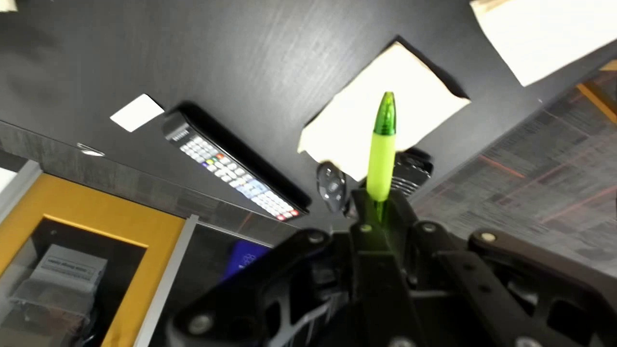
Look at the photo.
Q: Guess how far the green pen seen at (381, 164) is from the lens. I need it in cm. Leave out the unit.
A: 15
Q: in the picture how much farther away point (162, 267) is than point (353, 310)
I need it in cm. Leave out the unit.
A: 215
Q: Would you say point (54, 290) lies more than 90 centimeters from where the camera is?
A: yes
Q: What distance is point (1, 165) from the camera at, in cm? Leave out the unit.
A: 182
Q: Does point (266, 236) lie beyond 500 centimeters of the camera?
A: no
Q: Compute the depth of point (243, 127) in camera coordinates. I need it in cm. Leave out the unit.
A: 41
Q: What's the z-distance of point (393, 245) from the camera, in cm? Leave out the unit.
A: 15
